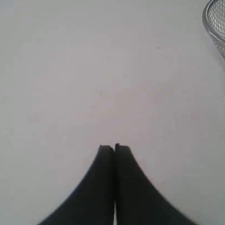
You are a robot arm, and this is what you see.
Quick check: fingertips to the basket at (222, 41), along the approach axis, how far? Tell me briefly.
0.205 meters in the pointing direction.
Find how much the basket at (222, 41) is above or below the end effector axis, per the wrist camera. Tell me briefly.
Estimate: 0.018 meters up.
